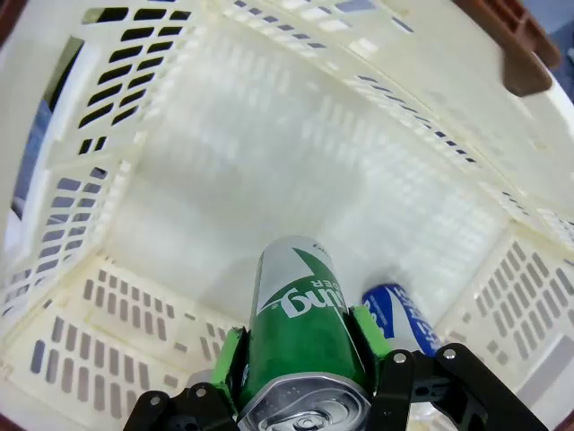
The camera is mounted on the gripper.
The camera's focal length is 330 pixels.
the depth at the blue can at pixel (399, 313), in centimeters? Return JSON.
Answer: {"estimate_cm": 27.1}
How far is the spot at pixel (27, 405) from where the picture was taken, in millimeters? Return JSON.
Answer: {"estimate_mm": 121}
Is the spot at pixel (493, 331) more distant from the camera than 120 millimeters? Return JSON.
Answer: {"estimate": true}
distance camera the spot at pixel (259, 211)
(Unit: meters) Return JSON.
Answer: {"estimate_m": 0.276}
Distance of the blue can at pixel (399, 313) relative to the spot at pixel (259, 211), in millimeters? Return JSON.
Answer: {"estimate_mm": 154}
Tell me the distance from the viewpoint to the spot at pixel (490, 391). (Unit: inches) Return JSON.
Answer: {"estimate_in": 3.1}
